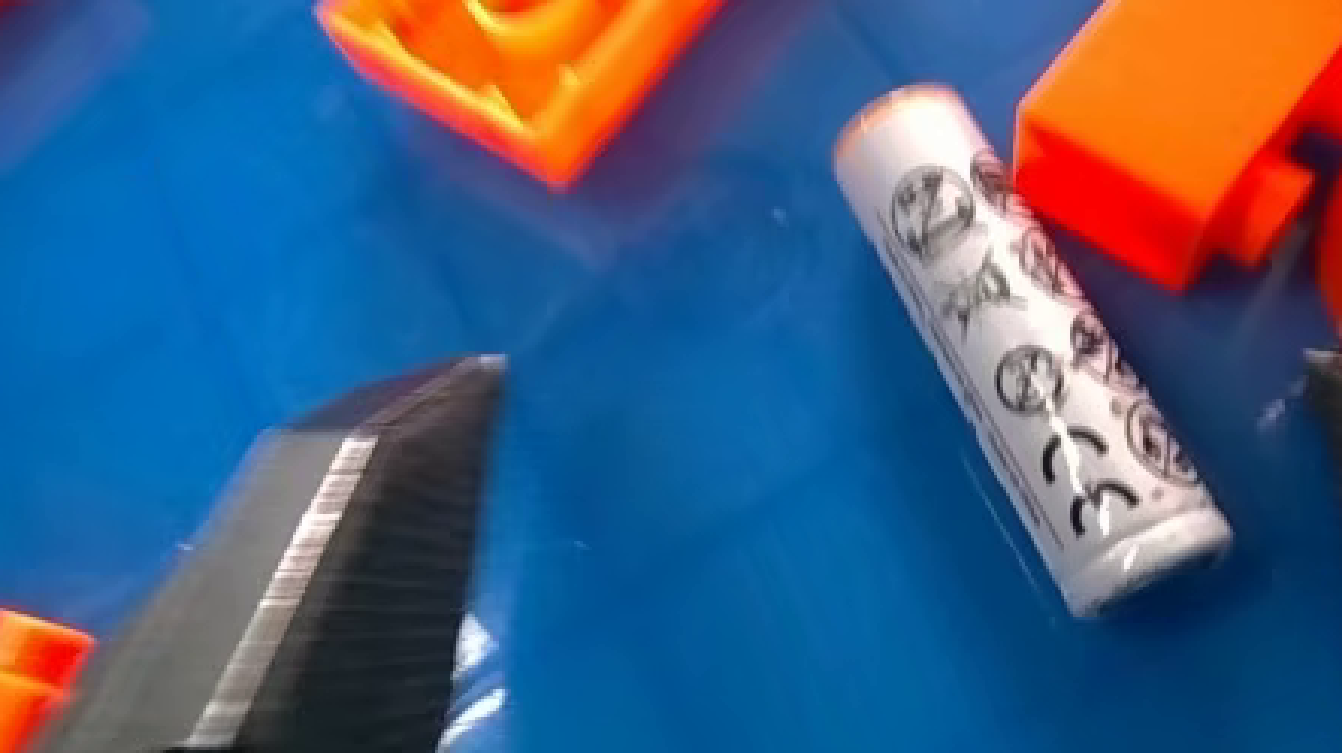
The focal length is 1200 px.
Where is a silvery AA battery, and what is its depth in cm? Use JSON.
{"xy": [1113, 506], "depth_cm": 9.1}
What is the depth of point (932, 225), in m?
0.102
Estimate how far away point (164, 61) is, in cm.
15.1
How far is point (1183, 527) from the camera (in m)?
0.090
